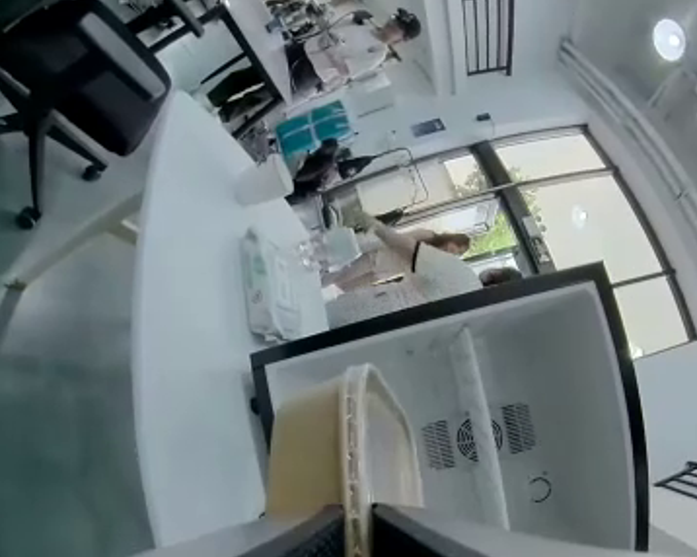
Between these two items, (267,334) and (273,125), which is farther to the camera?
(273,125)

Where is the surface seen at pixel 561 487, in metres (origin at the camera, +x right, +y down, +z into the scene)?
(0.363, 0.325, 0.337)

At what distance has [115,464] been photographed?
0.716 metres

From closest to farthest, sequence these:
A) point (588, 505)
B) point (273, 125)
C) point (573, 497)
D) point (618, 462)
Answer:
point (618, 462) → point (588, 505) → point (573, 497) → point (273, 125)

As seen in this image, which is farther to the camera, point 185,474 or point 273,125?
point 273,125

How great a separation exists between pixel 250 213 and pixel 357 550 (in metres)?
0.568

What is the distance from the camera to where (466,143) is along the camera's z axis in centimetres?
411.2

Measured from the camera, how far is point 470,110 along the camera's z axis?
4066mm

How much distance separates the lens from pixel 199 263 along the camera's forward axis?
371 millimetres

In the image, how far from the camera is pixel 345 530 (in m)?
0.077

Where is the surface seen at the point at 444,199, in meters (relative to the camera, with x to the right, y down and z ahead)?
(1.263, -1.085, 3.918)

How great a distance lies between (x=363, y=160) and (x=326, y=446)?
165.64 inches

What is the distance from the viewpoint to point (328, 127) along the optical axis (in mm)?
3608

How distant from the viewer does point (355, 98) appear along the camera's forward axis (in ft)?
15.187

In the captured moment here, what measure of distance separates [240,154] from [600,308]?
26.08 inches

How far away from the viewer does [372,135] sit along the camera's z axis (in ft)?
14.095

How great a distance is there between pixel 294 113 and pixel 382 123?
125.2cm

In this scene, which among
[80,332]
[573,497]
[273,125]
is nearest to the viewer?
[573,497]

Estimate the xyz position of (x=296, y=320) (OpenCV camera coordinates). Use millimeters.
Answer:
(-87, 68, 486)

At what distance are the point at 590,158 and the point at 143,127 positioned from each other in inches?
198.03

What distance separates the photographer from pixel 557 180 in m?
3.522

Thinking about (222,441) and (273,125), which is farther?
(273,125)

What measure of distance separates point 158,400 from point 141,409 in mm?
22
